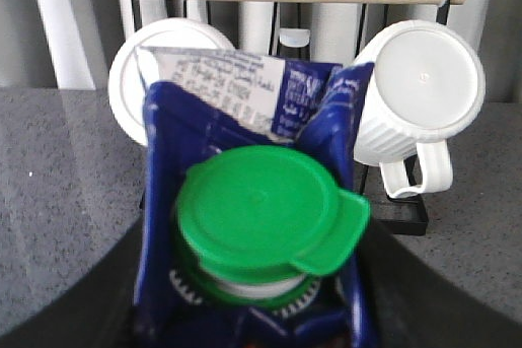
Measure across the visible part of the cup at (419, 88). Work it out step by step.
Physical size ≈ 10.9 cm
Edges: (419, 20), (419, 193)
Apparent size = 193 - 20 = 173 px
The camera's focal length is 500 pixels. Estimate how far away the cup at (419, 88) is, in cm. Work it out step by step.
Depth = focal length × physical size / apparent size = 500 × 10.9 / 173 = 31.5 cm
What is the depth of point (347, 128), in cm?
9.4
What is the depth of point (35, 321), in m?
0.070
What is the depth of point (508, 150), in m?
0.490
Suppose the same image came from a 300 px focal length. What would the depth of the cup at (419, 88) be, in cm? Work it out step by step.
Depth = focal length × physical size / apparent size = 300 × 10.9 / 173 = 18.9 cm
